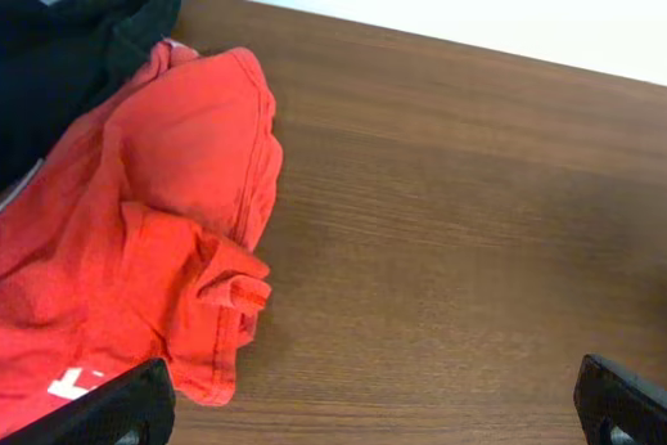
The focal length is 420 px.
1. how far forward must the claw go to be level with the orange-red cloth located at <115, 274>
Around 146 mm.
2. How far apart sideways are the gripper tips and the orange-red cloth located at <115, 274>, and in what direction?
Left 161 mm.
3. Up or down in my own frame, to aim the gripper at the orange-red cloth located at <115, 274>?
Down.
